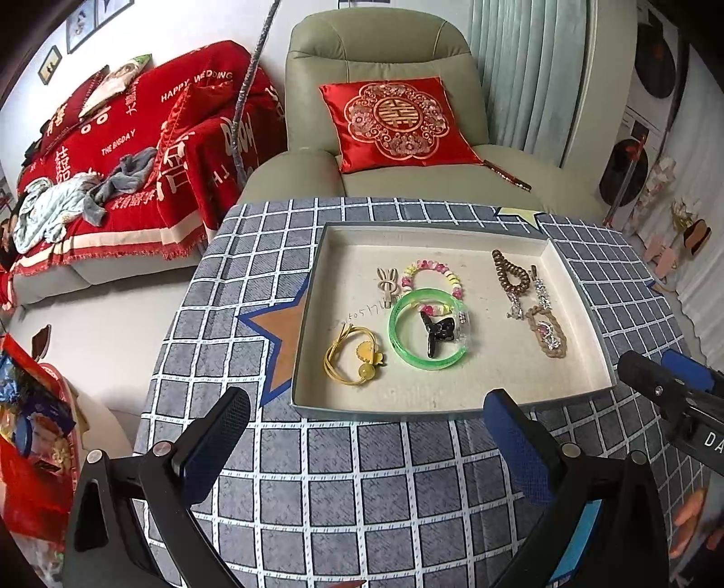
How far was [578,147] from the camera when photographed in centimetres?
68.4

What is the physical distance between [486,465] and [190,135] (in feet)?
2.95

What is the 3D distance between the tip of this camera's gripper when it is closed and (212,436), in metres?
0.07

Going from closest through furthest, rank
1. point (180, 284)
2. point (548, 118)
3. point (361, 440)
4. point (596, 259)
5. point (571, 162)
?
point (361, 440), point (596, 259), point (548, 118), point (571, 162), point (180, 284)

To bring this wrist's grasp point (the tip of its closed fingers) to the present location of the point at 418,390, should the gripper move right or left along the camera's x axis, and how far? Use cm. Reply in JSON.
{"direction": "right", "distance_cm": 4.4}

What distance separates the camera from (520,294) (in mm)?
281

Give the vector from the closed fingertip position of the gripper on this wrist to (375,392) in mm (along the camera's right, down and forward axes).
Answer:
(9, 33, 91)

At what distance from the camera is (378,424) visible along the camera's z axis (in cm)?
20.8

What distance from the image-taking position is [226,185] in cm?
65.7

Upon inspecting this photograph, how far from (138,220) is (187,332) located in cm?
78.9

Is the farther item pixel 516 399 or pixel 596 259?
pixel 596 259

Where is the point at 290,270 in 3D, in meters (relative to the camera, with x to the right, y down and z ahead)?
(-0.086, -0.045, 0.311)

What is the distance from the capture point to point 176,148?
0.53 metres

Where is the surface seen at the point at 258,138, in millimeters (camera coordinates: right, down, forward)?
(-443, -709, 942)

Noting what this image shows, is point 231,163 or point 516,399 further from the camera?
point 231,163

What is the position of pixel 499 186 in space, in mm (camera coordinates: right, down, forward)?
(348, -319, 612)

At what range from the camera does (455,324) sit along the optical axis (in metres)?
0.24

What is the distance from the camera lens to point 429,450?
0.19 metres

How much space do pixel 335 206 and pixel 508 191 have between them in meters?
0.48

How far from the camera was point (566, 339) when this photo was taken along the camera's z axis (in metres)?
0.24

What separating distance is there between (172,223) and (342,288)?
697 millimetres

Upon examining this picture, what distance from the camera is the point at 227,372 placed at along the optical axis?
236 millimetres

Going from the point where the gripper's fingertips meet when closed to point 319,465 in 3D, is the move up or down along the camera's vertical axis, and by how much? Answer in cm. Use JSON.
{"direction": "down", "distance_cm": 8.4}

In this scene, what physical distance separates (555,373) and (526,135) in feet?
3.37

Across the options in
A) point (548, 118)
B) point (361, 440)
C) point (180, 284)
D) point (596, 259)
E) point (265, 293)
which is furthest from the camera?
point (180, 284)

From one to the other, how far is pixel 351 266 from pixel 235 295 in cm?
13.7

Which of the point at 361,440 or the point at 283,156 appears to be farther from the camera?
the point at 283,156
